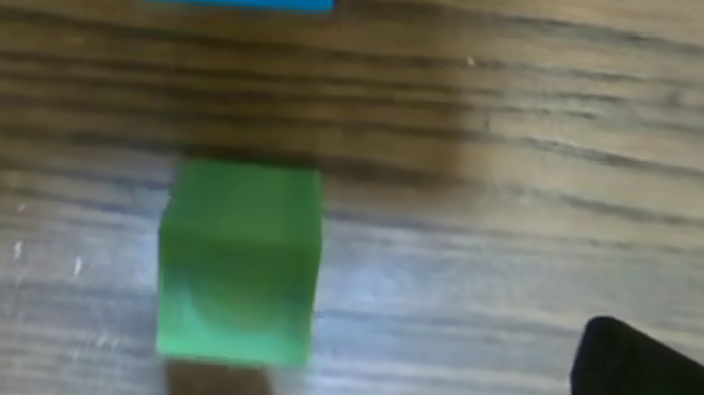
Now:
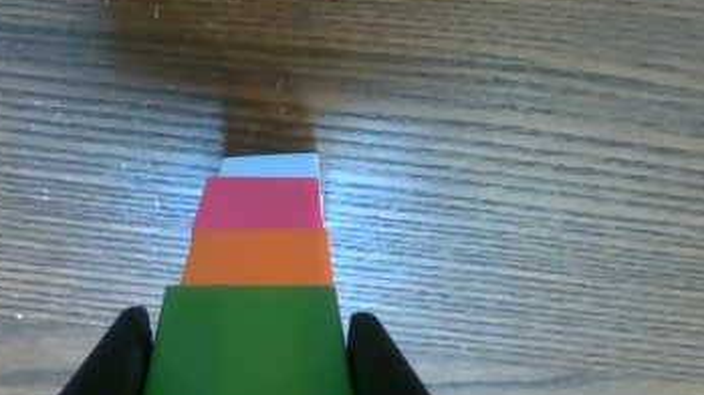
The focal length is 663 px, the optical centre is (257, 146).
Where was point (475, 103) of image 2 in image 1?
[462, 363]
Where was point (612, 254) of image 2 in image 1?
out of view
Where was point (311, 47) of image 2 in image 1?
hidden
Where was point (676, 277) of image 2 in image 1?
out of view
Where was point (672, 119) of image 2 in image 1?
hidden
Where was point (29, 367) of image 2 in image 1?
out of view
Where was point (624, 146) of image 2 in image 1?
out of view
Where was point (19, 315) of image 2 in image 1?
out of view
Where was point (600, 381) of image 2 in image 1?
out of view
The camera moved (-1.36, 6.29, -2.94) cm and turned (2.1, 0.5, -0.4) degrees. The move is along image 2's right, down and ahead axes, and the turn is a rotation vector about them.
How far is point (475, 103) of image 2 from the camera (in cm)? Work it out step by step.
Same point in image 1: (462, 363)
Lens distortion: small
Without the rotation = (462, 363) rotated by (-2.1, -0.5, 0.4) degrees = (457, 391)
Disparity in y = 391 - 103 = 288 px
Pixels from centre = 391 - 146 = 245 px
Depth = (focal length * move down - pixels from centre * move ahead) / disparity = (663 * 6.29 - 245 * (-2.94)) / 288 = (4170.27 - (-720.3)) / 288 = 4890.57 / 288 = 17.0 cm
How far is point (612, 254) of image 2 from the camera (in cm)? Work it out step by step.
Same point in image 1: out of view, so can't triangulate
Estimated depth ~ 18.1 cm
